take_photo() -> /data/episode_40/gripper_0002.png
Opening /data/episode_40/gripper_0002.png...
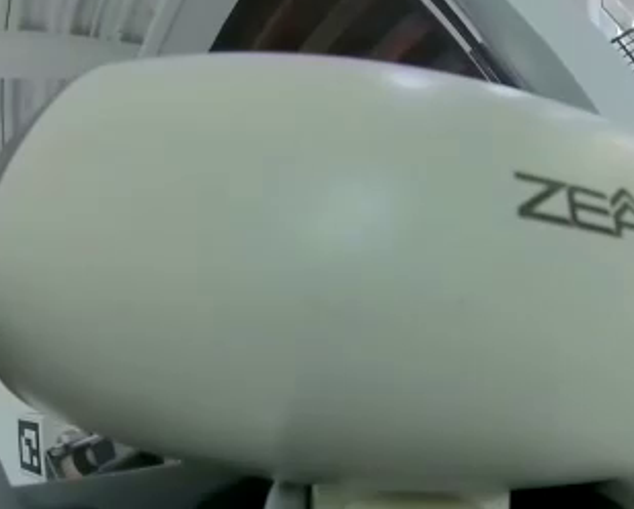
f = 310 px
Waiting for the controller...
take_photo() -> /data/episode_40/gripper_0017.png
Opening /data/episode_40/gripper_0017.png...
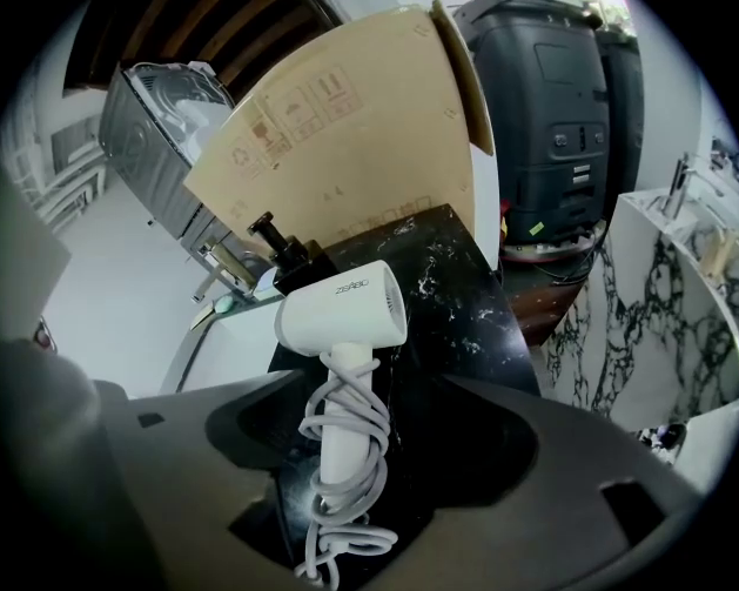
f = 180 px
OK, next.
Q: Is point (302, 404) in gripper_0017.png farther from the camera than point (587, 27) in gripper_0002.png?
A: No.
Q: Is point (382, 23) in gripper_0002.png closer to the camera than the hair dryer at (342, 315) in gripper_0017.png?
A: No.
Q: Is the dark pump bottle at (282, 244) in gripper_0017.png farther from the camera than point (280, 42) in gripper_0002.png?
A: No.
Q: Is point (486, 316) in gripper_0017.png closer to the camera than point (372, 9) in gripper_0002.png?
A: Yes.
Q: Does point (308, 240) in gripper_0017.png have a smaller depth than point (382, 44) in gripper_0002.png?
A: Yes.
